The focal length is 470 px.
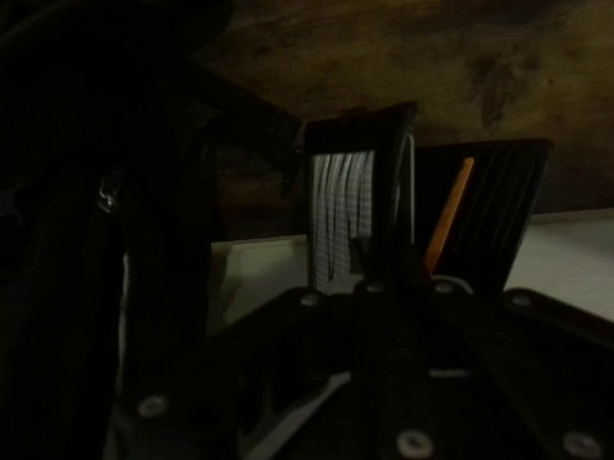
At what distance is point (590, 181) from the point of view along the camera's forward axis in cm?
37.9

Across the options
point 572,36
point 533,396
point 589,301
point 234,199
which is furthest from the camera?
point 234,199

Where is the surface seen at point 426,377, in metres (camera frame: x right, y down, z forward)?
(0.022, 0.027, 0.086)

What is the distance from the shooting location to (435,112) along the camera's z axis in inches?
14.06

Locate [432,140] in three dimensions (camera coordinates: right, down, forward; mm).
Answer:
(99, -71, 371)

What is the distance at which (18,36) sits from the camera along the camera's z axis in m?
0.25

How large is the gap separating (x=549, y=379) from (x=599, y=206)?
0.37 meters

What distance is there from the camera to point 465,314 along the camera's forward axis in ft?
0.36

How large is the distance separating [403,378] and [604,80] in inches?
13.35

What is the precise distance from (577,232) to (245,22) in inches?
12.24

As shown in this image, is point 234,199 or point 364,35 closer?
point 364,35

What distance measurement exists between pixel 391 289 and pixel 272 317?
37 mm

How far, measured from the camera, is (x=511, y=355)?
0.09 m

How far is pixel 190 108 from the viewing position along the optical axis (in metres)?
0.37

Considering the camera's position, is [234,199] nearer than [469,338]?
No

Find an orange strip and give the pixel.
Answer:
(449,213)

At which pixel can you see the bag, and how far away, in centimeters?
(47, 268), 21.0 centimeters

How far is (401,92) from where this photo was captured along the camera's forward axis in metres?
0.35

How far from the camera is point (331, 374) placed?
0.415ft
